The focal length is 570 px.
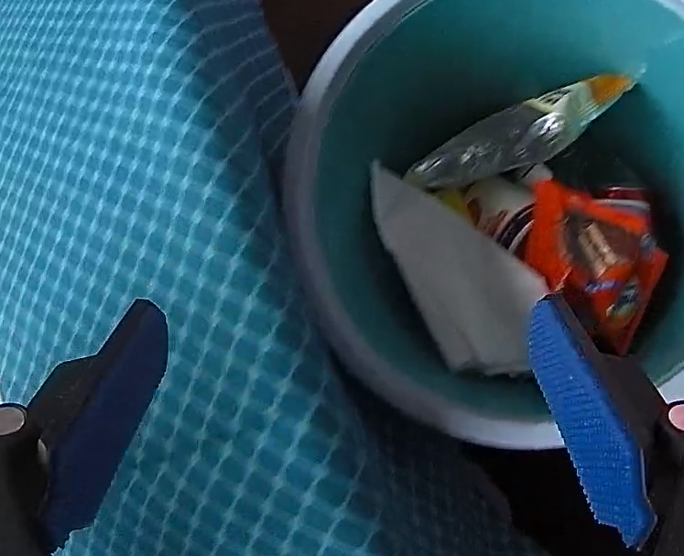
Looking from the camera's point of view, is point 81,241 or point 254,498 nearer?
point 254,498

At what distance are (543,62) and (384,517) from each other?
0.26 meters

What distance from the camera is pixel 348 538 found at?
7.01 inches

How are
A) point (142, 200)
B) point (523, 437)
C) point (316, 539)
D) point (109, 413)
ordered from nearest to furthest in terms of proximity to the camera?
point (109, 413)
point (316, 539)
point (523, 437)
point (142, 200)

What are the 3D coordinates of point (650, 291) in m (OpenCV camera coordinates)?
(0.184, 0.016, 0.303)

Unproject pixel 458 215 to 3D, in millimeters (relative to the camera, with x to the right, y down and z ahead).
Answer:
(67, -35, 319)

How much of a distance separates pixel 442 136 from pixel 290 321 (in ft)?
0.64

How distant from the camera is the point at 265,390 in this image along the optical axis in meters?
0.20

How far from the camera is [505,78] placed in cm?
31.9

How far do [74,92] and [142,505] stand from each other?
21.0 centimetres

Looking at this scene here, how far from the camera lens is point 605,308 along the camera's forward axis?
11.29 inches

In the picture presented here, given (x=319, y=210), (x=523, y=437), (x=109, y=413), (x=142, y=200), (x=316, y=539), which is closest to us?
(x=109, y=413)

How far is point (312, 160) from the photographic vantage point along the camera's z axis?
265 mm

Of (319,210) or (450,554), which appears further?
(319,210)

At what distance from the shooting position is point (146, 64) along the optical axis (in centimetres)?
24.1

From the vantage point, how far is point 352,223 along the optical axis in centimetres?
30.2

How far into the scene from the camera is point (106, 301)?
9.23 inches

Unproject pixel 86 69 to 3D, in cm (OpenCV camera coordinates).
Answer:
(-13.9, -10.7, 26.6)

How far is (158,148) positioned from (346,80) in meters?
0.10

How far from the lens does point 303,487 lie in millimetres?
186

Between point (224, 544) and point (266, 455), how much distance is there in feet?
0.14

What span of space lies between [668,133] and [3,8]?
47.1 cm

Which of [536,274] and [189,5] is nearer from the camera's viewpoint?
[189,5]
